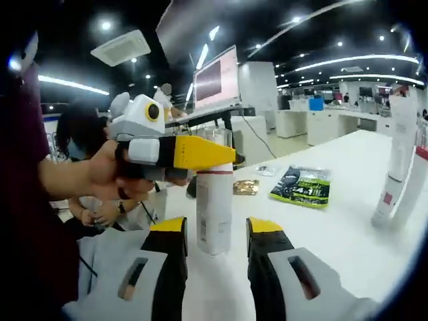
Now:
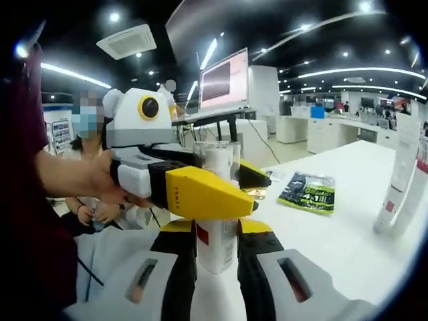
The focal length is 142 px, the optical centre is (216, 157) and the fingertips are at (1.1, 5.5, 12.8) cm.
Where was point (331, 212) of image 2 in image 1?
[326, 206]
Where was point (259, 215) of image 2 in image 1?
[252, 212]
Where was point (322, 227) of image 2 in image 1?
[316, 222]
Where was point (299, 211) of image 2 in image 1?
[292, 206]
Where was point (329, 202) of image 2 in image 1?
[323, 196]
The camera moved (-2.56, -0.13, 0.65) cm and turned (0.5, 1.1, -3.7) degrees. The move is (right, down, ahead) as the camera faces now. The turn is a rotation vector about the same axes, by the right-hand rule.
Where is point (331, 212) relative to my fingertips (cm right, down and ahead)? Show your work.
In image 1: (326, 206)
Lens distortion: too large to triangulate
Estimated depth ≈ 17.6 cm
Right of the camera ≈ 20.6 cm
Down from the camera ≈ 9.9 cm
From the fingertips = (right, down, depth) − fingertips = (20.6, 9.9, 17.6) − (1.1, 5.5, 12.8) = (19.5, 4.4, 4.8) cm
If I closed now, would that point be between the fingertips? no
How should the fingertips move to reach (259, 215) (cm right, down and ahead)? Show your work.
In image 1: (252, 212)
Lens distortion: too large to triangulate
Estimated depth ≈ 22.4 cm
Right of the camera ≈ 7.5 cm
Down from the camera ≈ 10.2 cm
From the fingertips = (right, down, depth) − fingertips = (7.5, 10.2, 22.4) − (1.1, 5.5, 12.8) = (6.4, 4.7, 9.6) cm
If I closed now, would that point be between the fingertips? no
